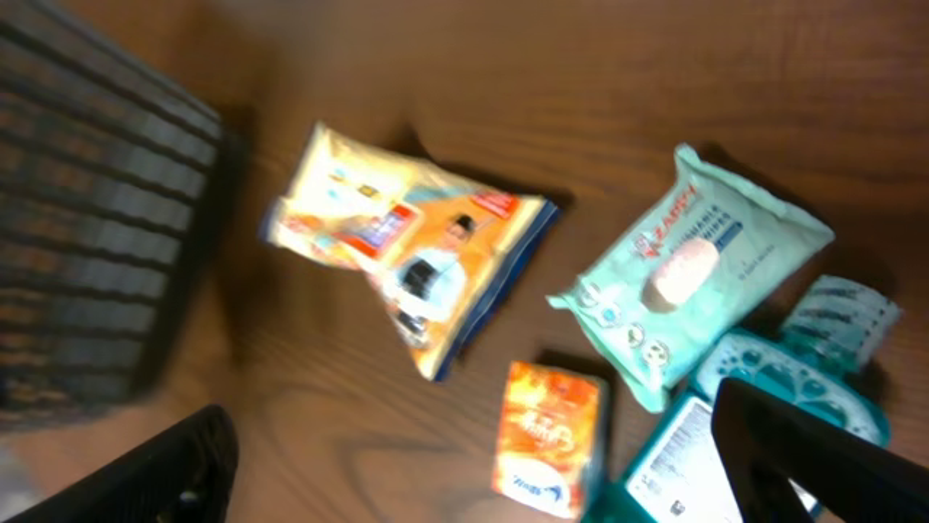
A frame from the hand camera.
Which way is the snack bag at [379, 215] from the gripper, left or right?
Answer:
The lateral correction needed for the snack bag at [379, 215] is to the left.
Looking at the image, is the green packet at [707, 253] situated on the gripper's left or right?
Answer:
The green packet at [707, 253] is positioned to the gripper's right.
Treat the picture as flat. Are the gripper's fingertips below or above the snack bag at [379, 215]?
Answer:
In the picture, the gripper's fingertips are below the snack bag at [379, 215].
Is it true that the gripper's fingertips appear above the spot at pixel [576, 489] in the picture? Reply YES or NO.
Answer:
YES.
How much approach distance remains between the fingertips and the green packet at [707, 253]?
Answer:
The approach depth from the fingertips to the green packet at [707, 253] is about 13.8 cm.
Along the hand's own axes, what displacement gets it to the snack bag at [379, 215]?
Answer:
Measured from the fingertips in the gripper's own frame, the snack bag at [379, 215] lies 5.6 cm to the left, 3.5 cm down and 23.1 cm forward.
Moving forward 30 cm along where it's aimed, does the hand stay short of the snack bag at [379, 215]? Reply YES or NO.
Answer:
NO
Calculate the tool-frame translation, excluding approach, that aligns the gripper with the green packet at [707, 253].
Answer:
Aligning the claw with the green packet at [707, 253] in gripper coordinates takes 12.0 cm to the right and 2.1 cm down.
